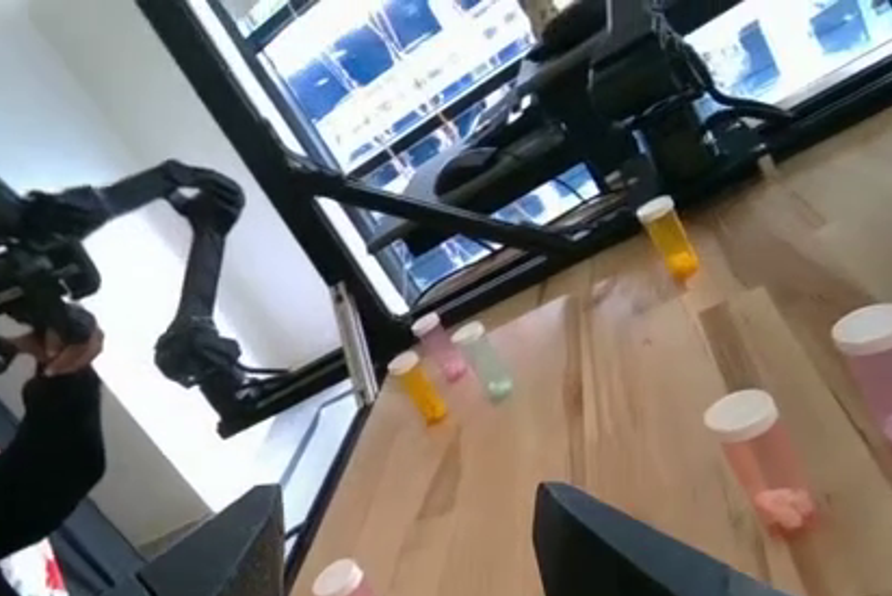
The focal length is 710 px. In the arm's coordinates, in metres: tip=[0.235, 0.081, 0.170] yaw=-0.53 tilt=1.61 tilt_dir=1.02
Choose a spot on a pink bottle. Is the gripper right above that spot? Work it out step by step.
Pink bottle: at (871, 334)
Going straight down, the gripper lands: below the picture
Offset right in the picture ≈ 0.157 m
Offset up in the picture ≈ 0.175 m
Picture right, in the arm's axes = (cos(yaw), sin(yaw)) = (cos(-0.53), sin(-0.53)) = (0.863, -0.506)
Picture up, in the arm's axes = (-sin(yaw), cos(yaw)) = (0.506, 0.863)
Move = offset right × picture right + offset up × picture up = 0.157 × (0.863, -0.506) + 0.175 × (0.506, 0.863) = (0.224, 0.072) m
Goal = tip + move = (0.235, 0.081) + (0.224, 0.072) = (0.459, 0.153) m
Length of the move = √(0.224² + 0.072²) = 0.235 m
Lined up (within 0.02 m)? 0.235 ≥ 0.02, so no
